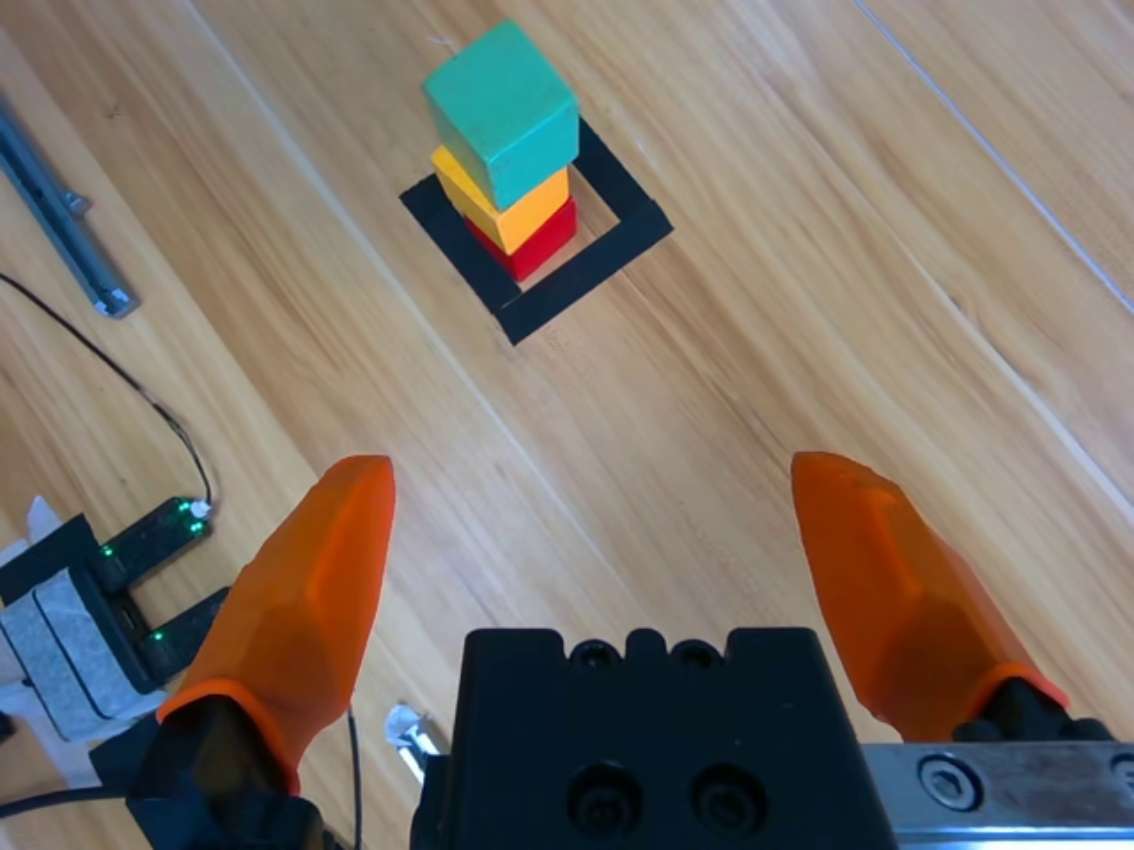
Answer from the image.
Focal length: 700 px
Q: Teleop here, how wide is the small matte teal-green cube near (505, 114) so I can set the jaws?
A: Measured across, the small matte teal-green cube near (505, 114) comes to 4.7 cm.
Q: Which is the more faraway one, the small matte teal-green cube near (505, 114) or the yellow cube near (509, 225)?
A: Between the small matte teal-green cube near (505, 114) and the yellow cube near (509, 225), the one lying at greater depth is the yellow cube.
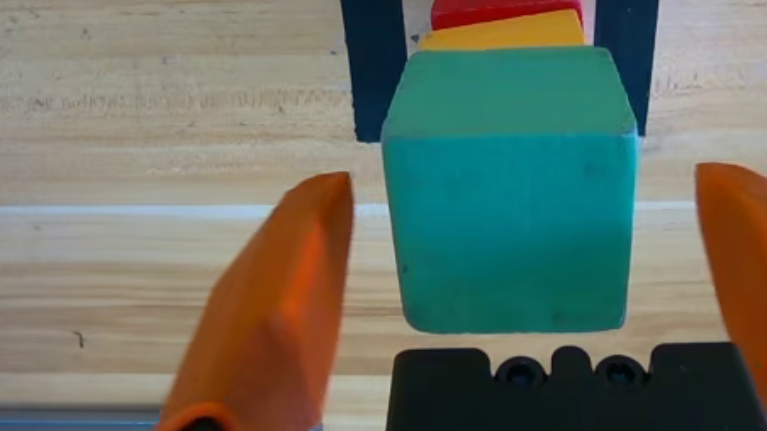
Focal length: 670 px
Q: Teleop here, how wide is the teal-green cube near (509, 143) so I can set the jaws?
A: Measured across, the teal-green cube near (509, 143) comes to 3.9 cm.
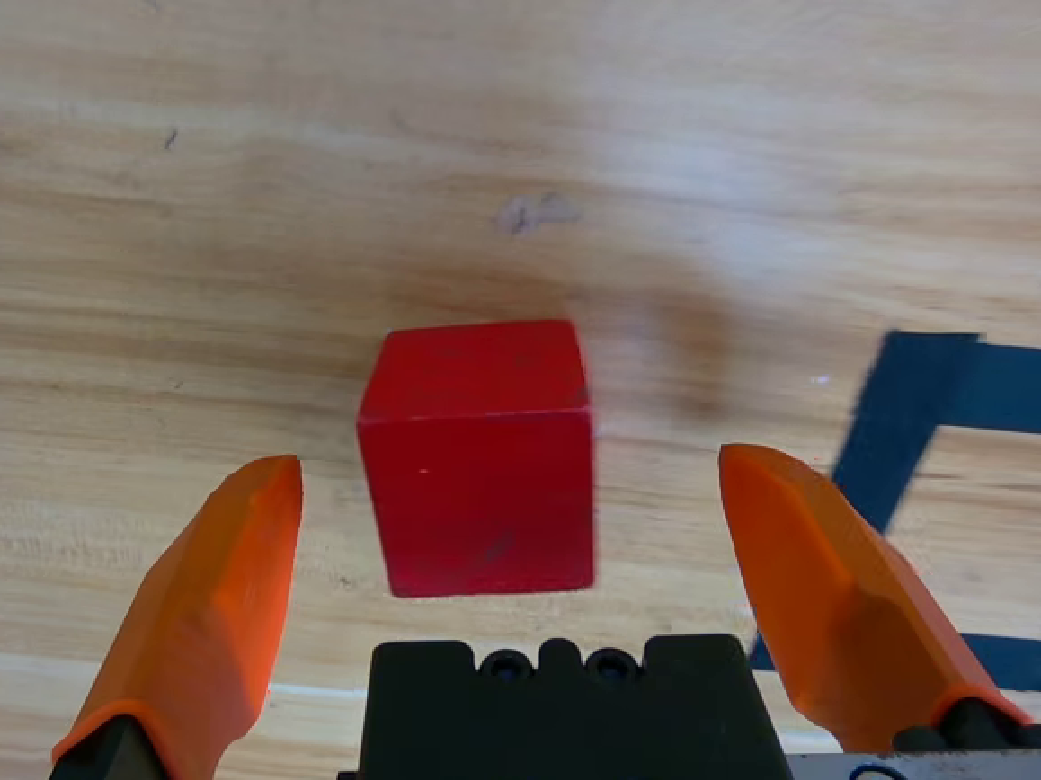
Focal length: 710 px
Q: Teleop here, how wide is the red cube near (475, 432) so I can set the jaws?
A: Measured across, the red cube near (475, 432) comes to 3.8 cm.
